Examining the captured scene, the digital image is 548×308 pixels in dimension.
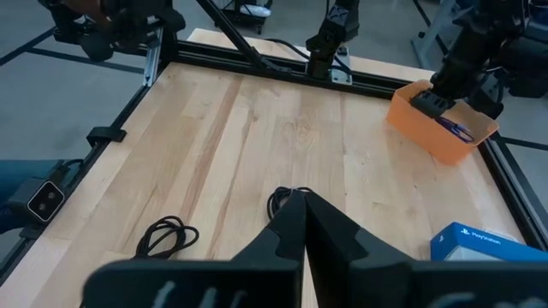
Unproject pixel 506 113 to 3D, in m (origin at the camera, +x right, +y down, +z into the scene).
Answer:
(1.831, -0.329, 2.172)

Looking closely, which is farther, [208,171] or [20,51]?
[20,51]

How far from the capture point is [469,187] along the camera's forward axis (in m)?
0.52

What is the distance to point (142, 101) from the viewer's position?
0.56 meters

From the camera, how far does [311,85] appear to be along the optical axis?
667 millimetres

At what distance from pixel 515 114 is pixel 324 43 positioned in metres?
2.40

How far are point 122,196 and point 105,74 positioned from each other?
1.85 metres

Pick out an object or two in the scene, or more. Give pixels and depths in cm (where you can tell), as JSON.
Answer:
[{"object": "bin", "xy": [441, 127], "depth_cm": 52.5}, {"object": "cable", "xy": [459, 130]}]

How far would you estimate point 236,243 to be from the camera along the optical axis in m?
0.39

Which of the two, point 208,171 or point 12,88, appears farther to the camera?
point 12,88

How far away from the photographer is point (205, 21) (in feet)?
8.27

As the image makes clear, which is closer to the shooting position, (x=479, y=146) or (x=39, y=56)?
(x=479, y=146)

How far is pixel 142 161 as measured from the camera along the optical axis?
0.46m

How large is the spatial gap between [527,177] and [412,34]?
1.93 metres

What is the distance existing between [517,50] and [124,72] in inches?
83.30

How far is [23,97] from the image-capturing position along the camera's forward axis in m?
1.65

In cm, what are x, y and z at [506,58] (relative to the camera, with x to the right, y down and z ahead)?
(35.2, -14.7, 41.7)

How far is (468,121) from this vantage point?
22.72 inches
